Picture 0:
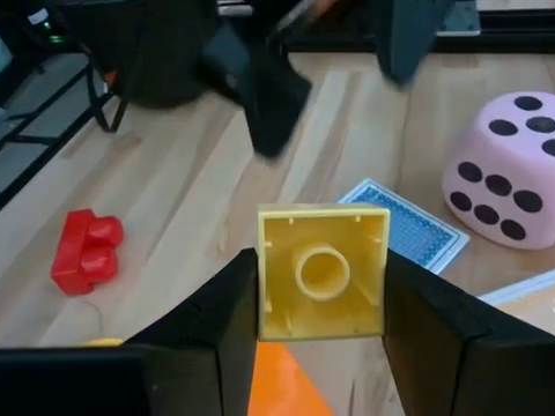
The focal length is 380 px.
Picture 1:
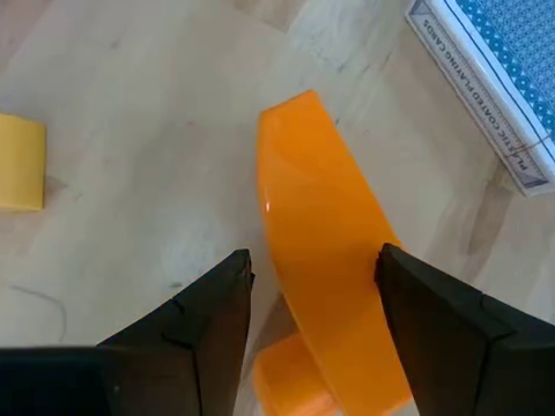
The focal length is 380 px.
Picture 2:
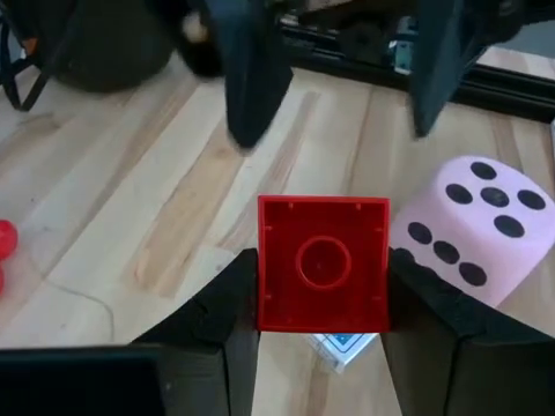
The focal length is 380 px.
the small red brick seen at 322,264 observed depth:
9.3 cm
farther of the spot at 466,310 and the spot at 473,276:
the spot at 473,276
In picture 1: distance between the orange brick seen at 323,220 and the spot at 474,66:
8.4 cm
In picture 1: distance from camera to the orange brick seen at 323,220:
11.3 cm
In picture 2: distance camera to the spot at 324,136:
37.9 cm
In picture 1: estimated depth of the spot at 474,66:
13.6 cm
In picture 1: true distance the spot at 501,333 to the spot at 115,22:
16.5 cm
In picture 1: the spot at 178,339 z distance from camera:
6.1 cm
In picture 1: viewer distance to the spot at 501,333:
6.0 cm
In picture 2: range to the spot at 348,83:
45.1 cm
